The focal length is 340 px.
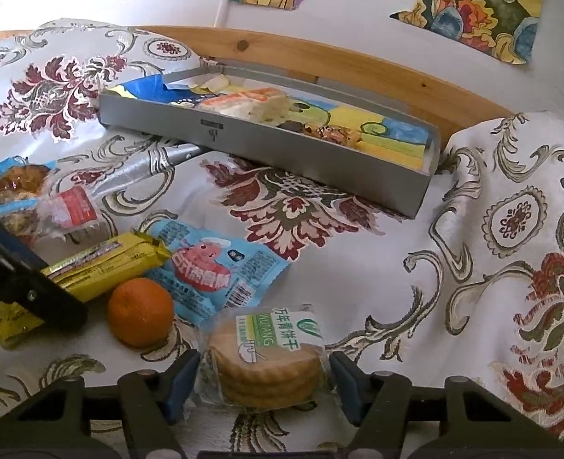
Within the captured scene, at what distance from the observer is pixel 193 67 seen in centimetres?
47.0

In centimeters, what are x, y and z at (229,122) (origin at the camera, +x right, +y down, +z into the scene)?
(-4.3, -8.9, 27.6)

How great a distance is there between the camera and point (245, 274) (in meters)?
0.197

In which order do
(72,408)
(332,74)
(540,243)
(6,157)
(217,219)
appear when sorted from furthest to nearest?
(332,74) → (6,157) → (217,219) → (540,243) → (72,408)

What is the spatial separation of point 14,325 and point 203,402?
0.106 m

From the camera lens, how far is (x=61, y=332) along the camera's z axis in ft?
0.483

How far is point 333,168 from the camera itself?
257 millimetres

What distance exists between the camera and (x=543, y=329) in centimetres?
12.9

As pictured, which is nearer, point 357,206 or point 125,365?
point 125,365

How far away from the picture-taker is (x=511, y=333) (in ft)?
0.454

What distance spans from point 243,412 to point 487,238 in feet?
0.715

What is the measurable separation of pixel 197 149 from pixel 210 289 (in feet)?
0.537

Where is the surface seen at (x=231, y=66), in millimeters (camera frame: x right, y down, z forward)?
(-79, -267, 514)

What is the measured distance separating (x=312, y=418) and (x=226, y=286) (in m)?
0.092

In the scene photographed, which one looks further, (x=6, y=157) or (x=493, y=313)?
(x=6, y=157)

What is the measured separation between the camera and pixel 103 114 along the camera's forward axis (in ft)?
1.111

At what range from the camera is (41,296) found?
0.403 ft
